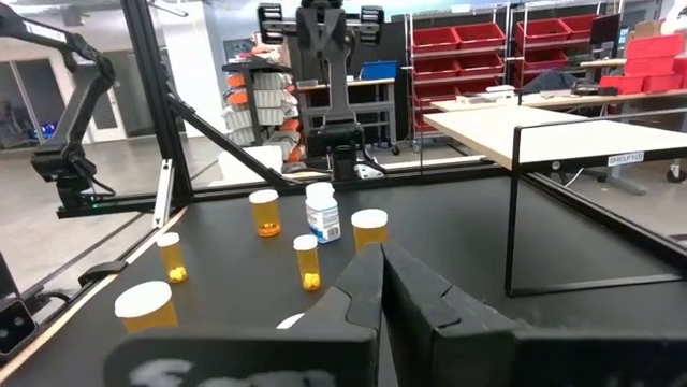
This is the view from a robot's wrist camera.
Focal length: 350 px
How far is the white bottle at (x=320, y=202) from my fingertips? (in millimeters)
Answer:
407 millimeters.
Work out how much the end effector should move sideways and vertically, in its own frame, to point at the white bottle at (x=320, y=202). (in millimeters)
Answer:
48 millimeters to the left, 135 millimeters down.
